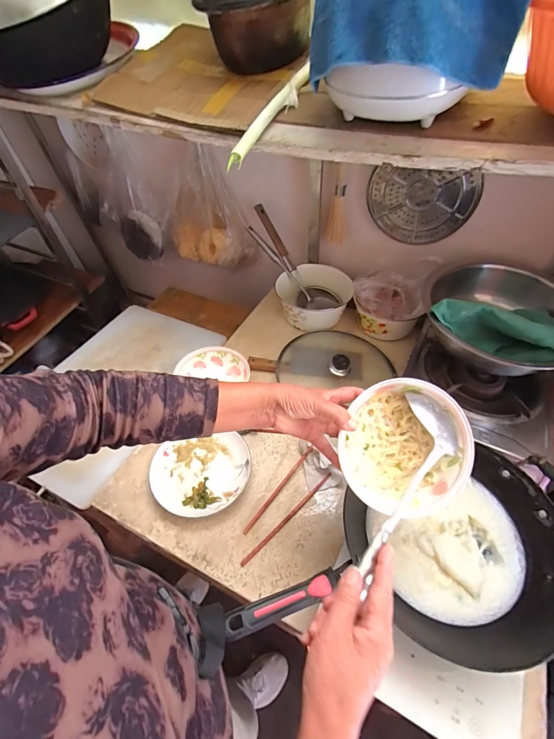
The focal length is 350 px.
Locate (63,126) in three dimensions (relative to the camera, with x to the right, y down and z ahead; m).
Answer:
(-0.665, -0.758, 1.085)

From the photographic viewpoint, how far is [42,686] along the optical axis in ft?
0.60

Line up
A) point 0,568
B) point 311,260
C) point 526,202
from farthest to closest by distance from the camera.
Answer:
point 311,260
point 526,202
point 0,568

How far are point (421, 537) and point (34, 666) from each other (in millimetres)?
536

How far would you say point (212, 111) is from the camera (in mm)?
662

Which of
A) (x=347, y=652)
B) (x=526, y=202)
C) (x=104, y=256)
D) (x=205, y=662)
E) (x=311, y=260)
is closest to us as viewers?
(x=347, y=652)

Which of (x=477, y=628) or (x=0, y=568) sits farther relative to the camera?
(x=477, y=628)

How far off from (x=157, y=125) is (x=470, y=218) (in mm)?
697

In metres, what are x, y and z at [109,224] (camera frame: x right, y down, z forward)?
(-0.588, -0.508, 1.219)

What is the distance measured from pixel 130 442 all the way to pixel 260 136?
555 millimetres

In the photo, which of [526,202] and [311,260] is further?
[311,260]

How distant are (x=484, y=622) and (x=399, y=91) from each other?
76.2cm

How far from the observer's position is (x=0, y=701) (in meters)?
0.17

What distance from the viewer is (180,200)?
1.07 m

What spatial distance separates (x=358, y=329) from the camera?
3.237 ft

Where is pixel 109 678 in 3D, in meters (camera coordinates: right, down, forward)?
(-0.102, 0.188, 0.213)

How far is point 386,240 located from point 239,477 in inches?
26.79

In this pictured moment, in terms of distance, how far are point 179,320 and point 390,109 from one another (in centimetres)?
72.7

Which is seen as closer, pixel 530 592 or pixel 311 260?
pixel 530 592

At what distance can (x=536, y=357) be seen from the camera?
64.5 centimetres

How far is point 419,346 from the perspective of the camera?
0.83m

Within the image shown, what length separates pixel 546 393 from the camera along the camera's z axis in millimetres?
714

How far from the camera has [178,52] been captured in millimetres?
790
